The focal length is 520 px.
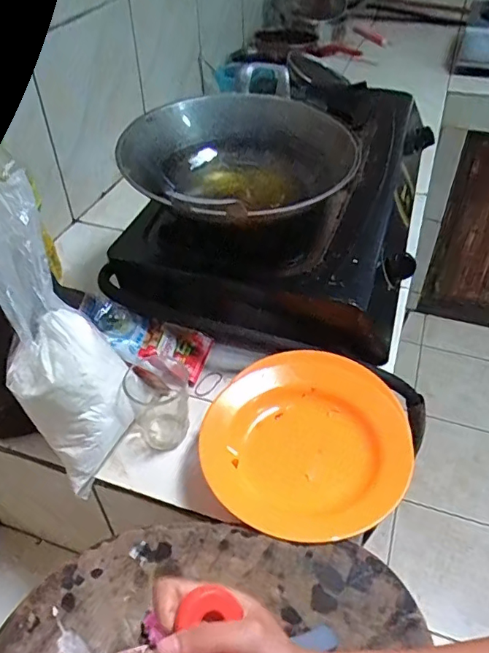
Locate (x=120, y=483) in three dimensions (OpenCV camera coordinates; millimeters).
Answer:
(-135, 170, 561)

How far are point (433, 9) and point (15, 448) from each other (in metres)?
1.534

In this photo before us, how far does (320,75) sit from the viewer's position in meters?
1.076

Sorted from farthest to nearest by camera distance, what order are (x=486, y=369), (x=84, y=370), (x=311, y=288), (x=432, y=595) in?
1. (x=486, y=369)
2. (x=432, y=595)
3. (x=311, y=288)
4. (x=84, y=370)

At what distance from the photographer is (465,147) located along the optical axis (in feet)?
4.582

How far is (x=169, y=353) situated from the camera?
0.643 meters

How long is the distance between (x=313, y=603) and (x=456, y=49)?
148.2cm

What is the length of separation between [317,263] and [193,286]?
0.163 metres

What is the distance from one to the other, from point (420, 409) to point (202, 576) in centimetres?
35.8

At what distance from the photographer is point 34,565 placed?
768 millimetres

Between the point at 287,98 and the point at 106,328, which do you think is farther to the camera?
the point at 287,98

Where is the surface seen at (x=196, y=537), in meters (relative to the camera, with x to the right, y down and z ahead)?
(-0.043, 0.189, 0.461)

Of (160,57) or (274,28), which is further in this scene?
(274,28)

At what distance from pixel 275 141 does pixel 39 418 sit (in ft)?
1.562

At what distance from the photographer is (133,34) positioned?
37.07 inches

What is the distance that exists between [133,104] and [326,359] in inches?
27.13

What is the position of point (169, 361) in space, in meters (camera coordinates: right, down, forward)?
(-0.093, 0.043, 0.639)

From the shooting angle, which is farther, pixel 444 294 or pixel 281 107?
pixel 444 294

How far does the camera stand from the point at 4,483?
2.302 ft

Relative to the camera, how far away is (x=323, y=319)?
63.1cm

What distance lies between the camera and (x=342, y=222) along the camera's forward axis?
667 millimetres

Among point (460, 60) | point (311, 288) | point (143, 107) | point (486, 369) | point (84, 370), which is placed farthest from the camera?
point (486, 369)

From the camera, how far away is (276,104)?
0.717 m
